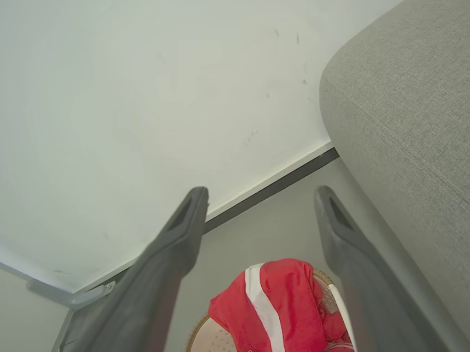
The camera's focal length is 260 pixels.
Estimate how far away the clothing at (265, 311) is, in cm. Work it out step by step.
Actual size ≈ 21.5 cm
Edge pixels: (209, 311), (327, 311)
Apparent size = 327 - 209 = 118 px
Distance = focal length * actual size / apparent size = 260 * 21.5 / 118 = 47.4 cm
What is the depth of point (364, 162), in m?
0.359
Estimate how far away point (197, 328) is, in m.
0.484
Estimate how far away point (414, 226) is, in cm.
27.3
